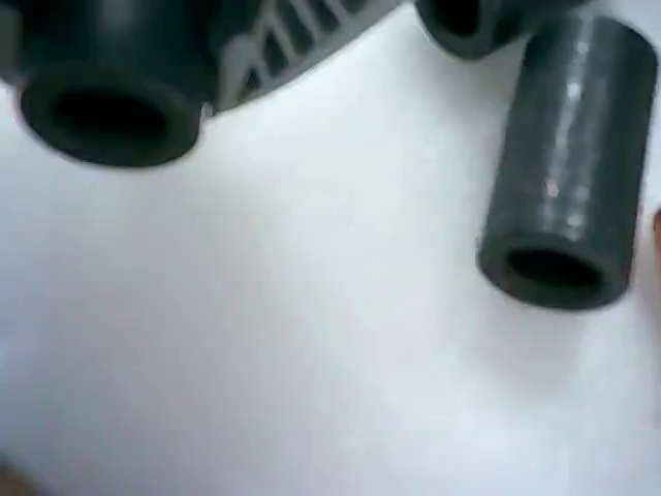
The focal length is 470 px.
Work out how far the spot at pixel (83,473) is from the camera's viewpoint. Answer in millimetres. 180 mm
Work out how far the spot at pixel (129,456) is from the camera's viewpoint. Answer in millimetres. 178 mm
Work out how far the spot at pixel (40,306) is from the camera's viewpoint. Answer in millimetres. 157 mm
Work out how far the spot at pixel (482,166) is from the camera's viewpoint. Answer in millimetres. 144 mm
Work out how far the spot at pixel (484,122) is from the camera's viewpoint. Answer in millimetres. 140 mm
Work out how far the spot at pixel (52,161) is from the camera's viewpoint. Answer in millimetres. 141 mm
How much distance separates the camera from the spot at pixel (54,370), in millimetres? 165 mm
